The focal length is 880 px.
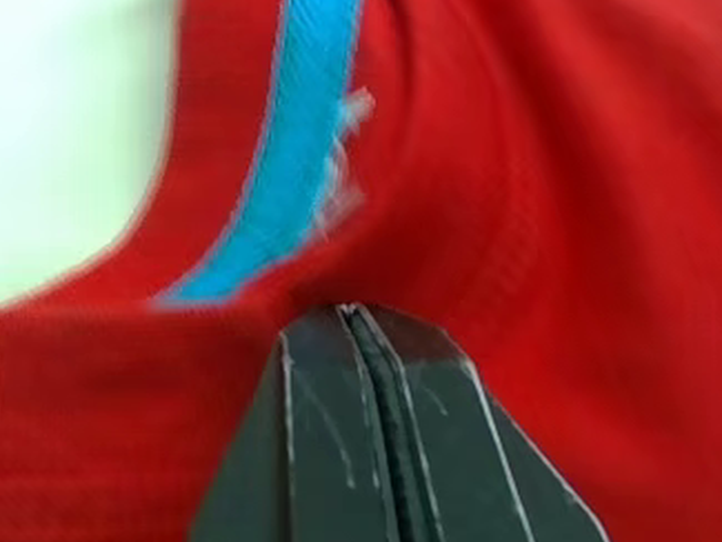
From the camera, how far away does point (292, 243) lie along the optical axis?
107mm

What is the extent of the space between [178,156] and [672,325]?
0.067 metres

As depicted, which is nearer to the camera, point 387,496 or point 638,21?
point 387,496

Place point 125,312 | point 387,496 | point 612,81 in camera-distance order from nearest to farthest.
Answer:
point 387,496 → point 125,312 → point 612,81

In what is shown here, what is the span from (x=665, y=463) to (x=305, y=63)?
0.227 feet

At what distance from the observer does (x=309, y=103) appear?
0.394ft

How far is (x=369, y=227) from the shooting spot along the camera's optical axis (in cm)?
10.4

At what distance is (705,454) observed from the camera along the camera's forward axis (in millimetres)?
96

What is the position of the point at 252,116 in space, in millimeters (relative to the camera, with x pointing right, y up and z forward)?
(-15, 22, 121)

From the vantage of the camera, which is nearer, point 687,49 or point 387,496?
point 387,496

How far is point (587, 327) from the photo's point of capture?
10.7 cm

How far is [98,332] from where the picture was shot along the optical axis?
0.294 feet

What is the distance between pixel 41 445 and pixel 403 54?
0.240ft

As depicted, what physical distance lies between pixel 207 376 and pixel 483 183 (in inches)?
1.74

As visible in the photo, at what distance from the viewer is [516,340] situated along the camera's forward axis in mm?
106

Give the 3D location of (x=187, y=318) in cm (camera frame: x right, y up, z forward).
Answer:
(-1.9, -0.5, 9.3)

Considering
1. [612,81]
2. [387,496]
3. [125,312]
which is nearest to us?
[387,496]

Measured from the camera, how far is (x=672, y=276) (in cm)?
10.8

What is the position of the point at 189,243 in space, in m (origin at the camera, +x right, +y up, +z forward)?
(-0.022, 0.004, 0.109)

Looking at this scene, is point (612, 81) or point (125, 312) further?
point (612, 81)

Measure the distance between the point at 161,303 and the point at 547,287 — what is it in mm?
47

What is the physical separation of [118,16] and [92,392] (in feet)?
0.290

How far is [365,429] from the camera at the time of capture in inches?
2.67
